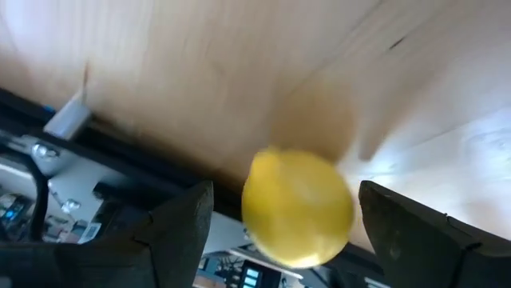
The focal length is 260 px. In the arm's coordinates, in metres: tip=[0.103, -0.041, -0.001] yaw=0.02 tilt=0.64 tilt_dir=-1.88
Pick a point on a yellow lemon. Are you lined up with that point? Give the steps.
Yellow lemon: at (298, 209)
Spot straight below the gripper: (281, 191)
Error right in the image ≈ 0.007 m
Error up in the image ≈ 0.011 m, ignoring height (the point only appears below the landing spot because of the viewpoint)
Image right, in the arm's axes = (cos(yaw), sin(yaw)) = (cos(0.02), sin(0.02)) = (1.000, 0.020)
Image up, in the arm's axes = (-sin(yaw), cos(yaw)) = (-0.020, 1.000)
Move = error right × image right + error up × image up = 0.007 × (1.000, 0.020) + 0.011 × (-0.020, 1.000) = (0.007, 0.011) m
New position = tip + move = (0.103, -0.041) + (0.007, 0.011) = (0.110, -0.030) m
Distance to move = √(0.007² + 0.011²) = 0.013 m
Lined up (within 0.02 m)? 0.013 < 0.02, so yes
